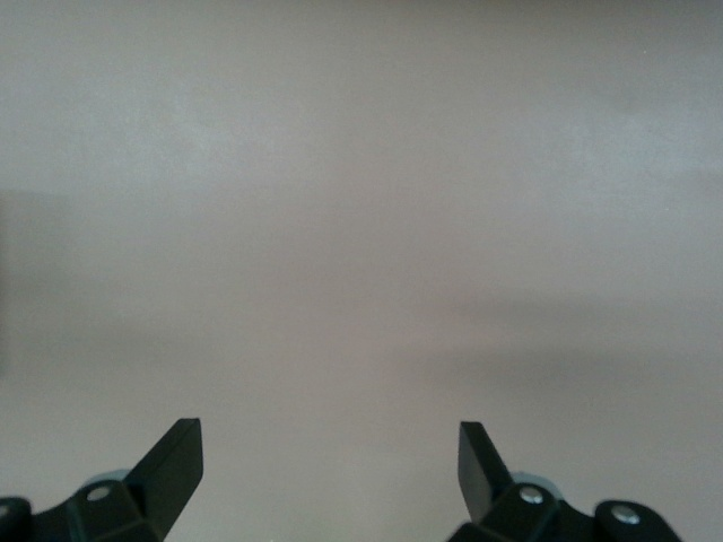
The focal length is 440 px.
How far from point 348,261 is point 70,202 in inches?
14.29

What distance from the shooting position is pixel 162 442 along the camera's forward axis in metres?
0.13

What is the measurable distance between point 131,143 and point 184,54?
0.13 m

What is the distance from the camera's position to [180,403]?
0.60 m

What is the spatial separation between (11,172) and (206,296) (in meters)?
0.29

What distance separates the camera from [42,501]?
0.62 metres

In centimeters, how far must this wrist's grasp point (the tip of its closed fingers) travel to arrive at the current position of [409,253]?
41.4

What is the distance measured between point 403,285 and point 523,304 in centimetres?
16.0

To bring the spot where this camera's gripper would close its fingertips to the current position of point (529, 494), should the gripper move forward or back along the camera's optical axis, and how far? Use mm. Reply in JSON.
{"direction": "back", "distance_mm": 60}

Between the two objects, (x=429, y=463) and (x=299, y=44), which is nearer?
(x=299, y=44)

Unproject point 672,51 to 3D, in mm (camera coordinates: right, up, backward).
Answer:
(372, 267, -523)

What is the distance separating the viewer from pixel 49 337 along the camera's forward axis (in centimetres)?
58.2

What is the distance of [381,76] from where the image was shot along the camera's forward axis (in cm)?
52.8

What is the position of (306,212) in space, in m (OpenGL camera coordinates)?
(-0.073, 0.076, -0.555)

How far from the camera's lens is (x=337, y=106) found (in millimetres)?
534

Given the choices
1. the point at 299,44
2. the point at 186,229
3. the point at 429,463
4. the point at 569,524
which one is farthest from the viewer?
the point at 429,463

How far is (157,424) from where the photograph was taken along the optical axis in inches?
23.71

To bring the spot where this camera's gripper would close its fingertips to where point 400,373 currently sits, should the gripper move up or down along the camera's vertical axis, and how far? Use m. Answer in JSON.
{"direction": "down", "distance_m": 0.076}

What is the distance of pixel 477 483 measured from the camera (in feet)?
0.41

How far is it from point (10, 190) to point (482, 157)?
599 mm

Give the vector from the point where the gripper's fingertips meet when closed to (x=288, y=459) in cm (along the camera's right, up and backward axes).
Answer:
(-9.5, -20.1, -44.6)

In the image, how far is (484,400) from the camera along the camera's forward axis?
0.59m

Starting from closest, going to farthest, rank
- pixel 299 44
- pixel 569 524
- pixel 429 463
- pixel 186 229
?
1. pixel 569 524
2. pixel 299 44
3. pixel 186 229
4. pixel 429 463

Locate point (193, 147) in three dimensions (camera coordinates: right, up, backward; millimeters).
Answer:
(-212, 156, -542)

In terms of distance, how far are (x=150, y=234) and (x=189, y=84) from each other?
19.3cm

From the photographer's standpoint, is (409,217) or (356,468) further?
(356,468)

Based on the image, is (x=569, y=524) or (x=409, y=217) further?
(x=409, y=217)
